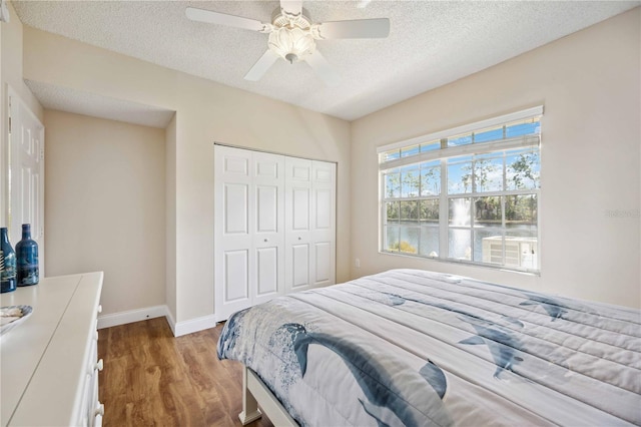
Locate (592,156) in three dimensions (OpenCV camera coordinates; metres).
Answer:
(2.12, -0.44, 2.11)

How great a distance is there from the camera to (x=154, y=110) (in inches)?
104

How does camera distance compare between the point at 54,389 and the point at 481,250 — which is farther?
the point at 481,250

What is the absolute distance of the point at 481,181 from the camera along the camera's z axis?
2.82m

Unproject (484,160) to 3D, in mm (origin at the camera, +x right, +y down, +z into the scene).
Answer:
(1695, -544, 2795)

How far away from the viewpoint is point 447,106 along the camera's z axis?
2.98m

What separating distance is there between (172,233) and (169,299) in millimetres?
779

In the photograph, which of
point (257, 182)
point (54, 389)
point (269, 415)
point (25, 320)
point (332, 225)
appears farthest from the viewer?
point (332, 225)

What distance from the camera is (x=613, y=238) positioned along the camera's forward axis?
79.2 inches

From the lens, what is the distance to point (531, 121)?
246cm

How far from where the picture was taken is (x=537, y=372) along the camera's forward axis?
2.81 ft

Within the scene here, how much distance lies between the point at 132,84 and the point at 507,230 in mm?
3778

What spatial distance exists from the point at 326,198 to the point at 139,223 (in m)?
2.30

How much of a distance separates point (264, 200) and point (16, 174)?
202 centimetres

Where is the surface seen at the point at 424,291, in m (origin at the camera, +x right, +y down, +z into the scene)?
(0.65, 0.48, 1.69)

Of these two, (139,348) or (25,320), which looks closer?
(25,320)

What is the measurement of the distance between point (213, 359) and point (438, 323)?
1.91 m

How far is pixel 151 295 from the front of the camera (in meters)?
3.12

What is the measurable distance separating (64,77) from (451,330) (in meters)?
3.24

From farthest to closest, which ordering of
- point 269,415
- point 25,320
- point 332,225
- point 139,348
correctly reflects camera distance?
1. point 332,225
2. point 139,348
3. point 269,415
4. point 25,320

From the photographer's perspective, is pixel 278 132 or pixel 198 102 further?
pixel 278 132

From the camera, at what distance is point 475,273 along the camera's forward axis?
2.77 meters

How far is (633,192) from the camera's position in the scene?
1.94 m
